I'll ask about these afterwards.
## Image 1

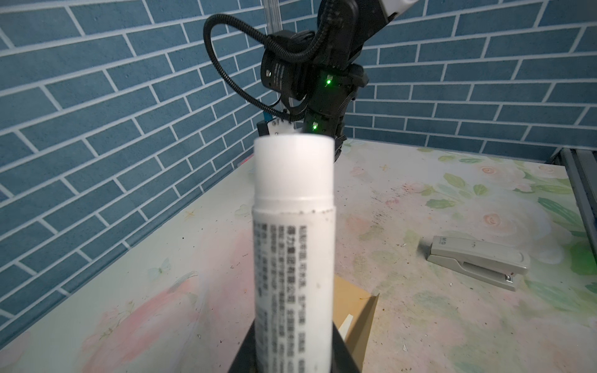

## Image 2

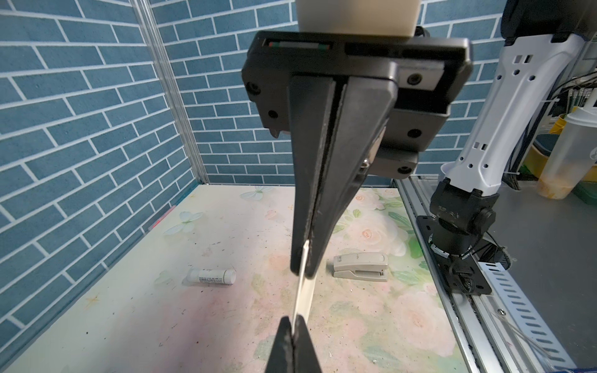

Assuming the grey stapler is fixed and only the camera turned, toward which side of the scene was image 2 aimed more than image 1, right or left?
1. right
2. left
1

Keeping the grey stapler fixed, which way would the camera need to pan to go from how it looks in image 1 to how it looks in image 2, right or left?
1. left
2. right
2

